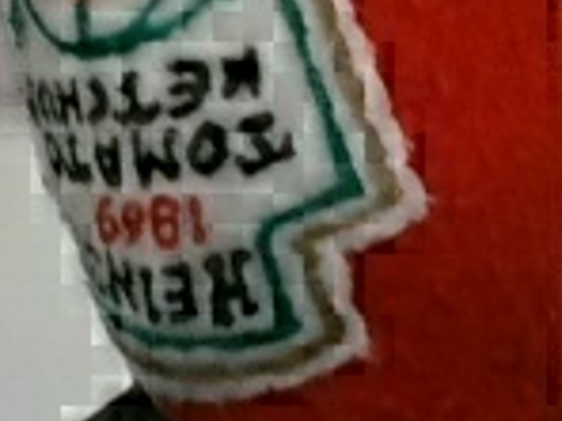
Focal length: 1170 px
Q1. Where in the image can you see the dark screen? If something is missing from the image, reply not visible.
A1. not visible

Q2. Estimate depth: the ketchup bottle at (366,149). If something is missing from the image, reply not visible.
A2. 11.3 cm

